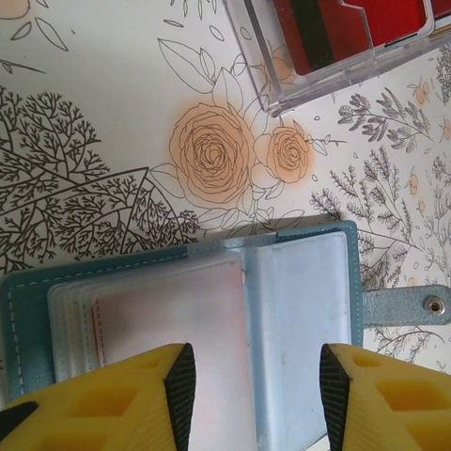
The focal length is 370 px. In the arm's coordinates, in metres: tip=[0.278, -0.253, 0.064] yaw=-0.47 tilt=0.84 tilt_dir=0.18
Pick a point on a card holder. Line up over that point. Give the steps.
Card holder: at (295, 292)
Going straight down, the gripper lands at: (183, 331)
Offset right in the picture ≈ 0.055 m
Offset up in the picture ≈ 0.007 m
Picture right, in the arm's axes = (cos(yaw), sin(yaw)) = (cos(-0.47), sin(-0.47)) = (0.892, -0.453)
Picture up, in the arm's axes = (-sin(yaw), cos(yaw)) = (0.453, 0.892)
Move = offset right × picture right + offset up × picture up = 0.055 × (0.892, -0.453) + 0.007 × (0.453, 0.892) = (0.052, -0.019) m
New position = tip + move = (0.278, -0.253) + (0.052, -0.019) = (0.330, -0.272) m
Distance to move = √(0.052² + (-0.019)²) = 0.055 m
Lined up already (within 0.02 m)? 0.055 ≥ 0.02, so no
